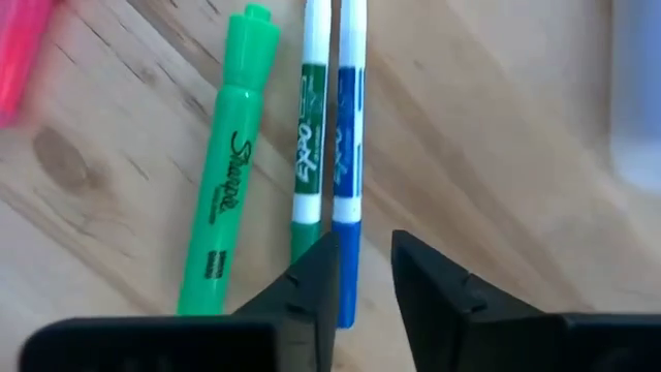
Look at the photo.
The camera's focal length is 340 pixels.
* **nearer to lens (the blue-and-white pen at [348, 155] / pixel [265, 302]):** Pixel [265, 302]
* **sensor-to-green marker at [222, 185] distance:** 12.1 cm
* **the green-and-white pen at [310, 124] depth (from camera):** 12.4 cm
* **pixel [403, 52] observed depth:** 13.0 cm
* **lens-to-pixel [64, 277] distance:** 14.1 cm
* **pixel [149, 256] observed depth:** 14.1 cm
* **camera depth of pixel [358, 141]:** 12.6 cm
